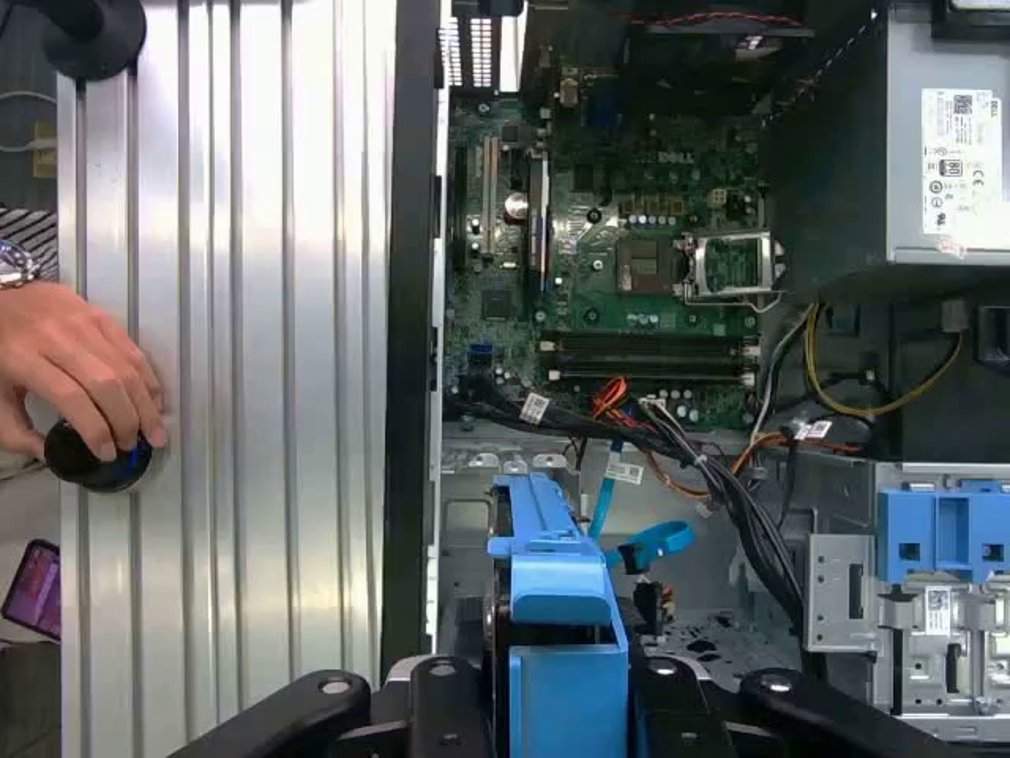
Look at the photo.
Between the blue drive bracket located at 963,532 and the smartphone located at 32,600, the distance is 0.77 m.
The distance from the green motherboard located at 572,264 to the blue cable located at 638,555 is 0.22 m.
